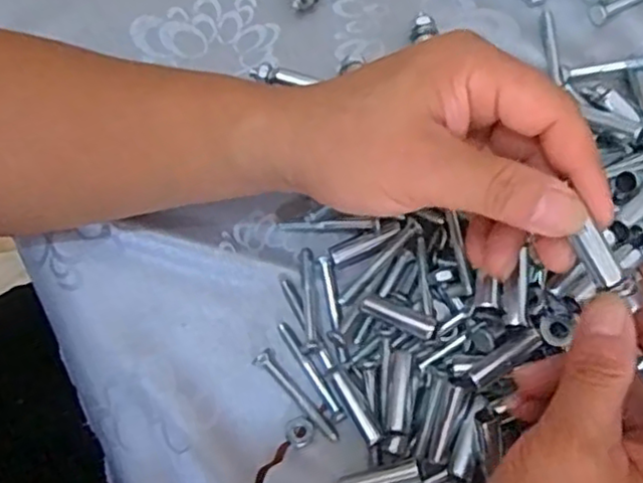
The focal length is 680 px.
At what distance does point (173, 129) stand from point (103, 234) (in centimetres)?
10.4

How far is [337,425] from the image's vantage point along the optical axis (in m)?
0.34

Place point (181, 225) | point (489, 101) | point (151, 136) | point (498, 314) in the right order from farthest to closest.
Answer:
point (181, 225) > point (498, 314) > point (151, 136) > point (489, 101)

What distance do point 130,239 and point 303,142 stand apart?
137 mm

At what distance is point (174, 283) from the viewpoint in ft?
1.16

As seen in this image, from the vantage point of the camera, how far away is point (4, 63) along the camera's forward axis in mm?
302

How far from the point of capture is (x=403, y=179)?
0.25 metres

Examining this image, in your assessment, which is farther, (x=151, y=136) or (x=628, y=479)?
(x=151, y=136)

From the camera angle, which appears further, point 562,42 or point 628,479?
point 562,42

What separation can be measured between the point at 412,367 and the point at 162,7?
0.25 metres

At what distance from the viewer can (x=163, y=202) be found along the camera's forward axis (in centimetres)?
31.9

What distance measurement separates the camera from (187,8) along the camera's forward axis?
1.290 ft

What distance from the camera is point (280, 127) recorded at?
27.3 centimetres

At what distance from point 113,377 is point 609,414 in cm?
23.3

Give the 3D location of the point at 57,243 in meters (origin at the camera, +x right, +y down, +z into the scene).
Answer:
(-0.141, 0.001, 0.360)

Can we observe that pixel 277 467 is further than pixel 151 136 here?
Yes

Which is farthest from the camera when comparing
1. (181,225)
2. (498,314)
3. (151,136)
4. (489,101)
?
(181,225)

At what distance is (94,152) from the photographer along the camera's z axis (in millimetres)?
292

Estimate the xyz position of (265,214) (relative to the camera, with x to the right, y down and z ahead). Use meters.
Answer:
(-0.030, -0.014, 0.365)

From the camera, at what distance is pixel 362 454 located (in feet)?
1.09

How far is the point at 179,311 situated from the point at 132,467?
80 millimetres

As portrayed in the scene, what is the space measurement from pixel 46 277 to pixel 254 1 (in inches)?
7.69

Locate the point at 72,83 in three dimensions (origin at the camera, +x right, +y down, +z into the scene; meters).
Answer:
(-0.110, -0.070, 0.300)
